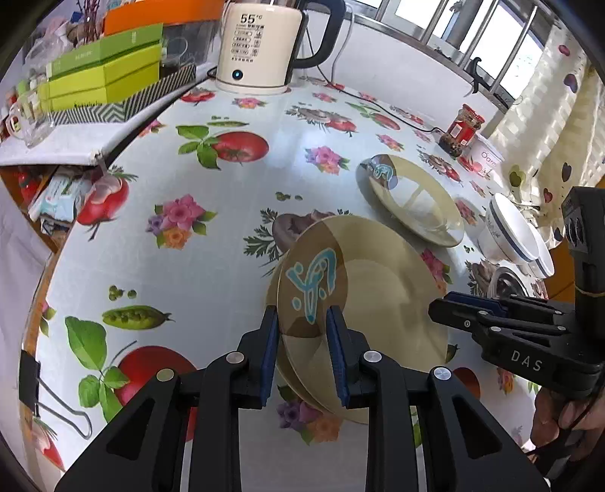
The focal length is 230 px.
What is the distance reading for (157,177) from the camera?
19.0cm

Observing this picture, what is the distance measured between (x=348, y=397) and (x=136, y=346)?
5.35 inches

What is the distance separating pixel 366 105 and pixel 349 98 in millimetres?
41

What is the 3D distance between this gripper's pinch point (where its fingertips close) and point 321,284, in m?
0.022

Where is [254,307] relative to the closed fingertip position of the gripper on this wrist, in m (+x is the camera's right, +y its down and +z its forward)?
(-0.031, 0.002, 0.024)

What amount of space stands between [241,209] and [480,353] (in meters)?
0.285

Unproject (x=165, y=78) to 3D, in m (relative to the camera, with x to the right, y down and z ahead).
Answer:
(-0.236, -0.305, 0.265)

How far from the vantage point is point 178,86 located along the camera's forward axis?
0.317 meters

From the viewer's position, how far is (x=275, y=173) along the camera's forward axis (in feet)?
0.749

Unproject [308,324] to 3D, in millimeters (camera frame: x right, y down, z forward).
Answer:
(4, 38, 121)

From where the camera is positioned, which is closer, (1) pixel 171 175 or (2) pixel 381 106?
(1) pixel 171 175

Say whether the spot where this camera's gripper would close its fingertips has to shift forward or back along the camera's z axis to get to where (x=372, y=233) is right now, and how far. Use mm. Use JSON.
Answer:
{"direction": "forward", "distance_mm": 40}

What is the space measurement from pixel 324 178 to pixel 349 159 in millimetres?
65

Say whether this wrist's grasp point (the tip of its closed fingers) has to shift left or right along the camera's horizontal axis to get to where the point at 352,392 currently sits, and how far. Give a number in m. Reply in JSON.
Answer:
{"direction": "right", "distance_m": 0.017}

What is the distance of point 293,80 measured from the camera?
434mm

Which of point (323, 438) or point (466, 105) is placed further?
point (466, 105)

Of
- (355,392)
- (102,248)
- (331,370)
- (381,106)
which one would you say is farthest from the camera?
(381,106)

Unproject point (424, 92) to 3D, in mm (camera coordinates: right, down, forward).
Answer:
(361, -471, 487)

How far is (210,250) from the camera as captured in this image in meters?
0.167

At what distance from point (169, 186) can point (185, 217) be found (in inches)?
1.80

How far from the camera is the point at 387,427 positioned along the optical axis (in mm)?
44

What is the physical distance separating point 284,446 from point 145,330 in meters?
0.118

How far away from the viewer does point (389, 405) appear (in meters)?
0.052

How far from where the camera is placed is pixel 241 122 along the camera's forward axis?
0.884 feet

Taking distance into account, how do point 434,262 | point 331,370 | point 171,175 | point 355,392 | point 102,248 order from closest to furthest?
point 355,392
point 331,370
point 102,248
point 171,175
point 434,262

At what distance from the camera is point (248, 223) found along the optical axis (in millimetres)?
189

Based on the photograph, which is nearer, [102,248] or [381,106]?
[102,248]
